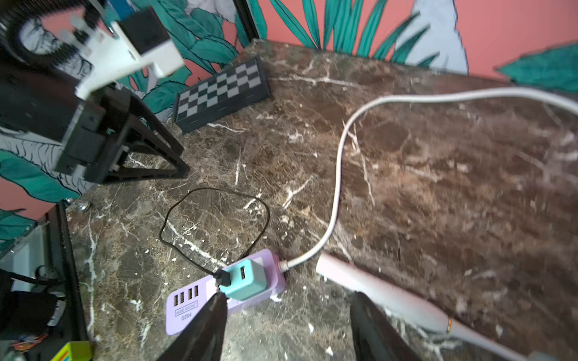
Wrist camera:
Input: If I poke the purple power strip on its right side, will it slide toward the centre of the photo? Return JSON.
Output: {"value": "no"}
Input: Which sideways direction, right or left, would bring the gripper nearer to the teal adapter as the camera sees it? Return JSON.
Output: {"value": "left"}
